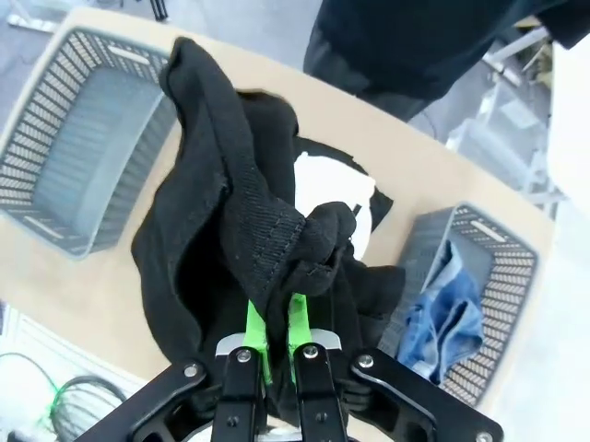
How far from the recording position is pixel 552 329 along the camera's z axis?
4.437 feet

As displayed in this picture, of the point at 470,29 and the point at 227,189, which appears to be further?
the point at 470,29

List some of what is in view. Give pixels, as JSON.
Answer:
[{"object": "black garment", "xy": [231, 248]}]

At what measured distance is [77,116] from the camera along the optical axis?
18.93 inches

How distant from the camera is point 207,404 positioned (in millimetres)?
94

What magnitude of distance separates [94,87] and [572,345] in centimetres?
204.2

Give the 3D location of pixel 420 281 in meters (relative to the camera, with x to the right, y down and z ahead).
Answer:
(0.180, 0.076, 0.455)

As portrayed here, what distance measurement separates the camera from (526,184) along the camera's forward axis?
155.8 cm

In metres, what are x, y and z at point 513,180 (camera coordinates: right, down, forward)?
(1.215, -0.271, 1.587)

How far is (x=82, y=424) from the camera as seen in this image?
1.950 feet

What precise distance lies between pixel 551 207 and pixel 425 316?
193.8 centimetres

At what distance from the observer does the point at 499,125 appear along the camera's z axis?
63.08 inches

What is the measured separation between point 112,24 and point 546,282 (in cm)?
220.4

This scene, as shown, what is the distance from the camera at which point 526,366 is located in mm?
1406

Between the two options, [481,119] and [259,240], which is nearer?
[259,240]

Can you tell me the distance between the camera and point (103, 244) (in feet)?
1.434

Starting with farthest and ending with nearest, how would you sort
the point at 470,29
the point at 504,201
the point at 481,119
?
the point at 481,119
the point at 504,201
the point at 470,29

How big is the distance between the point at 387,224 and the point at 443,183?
0.468 feet
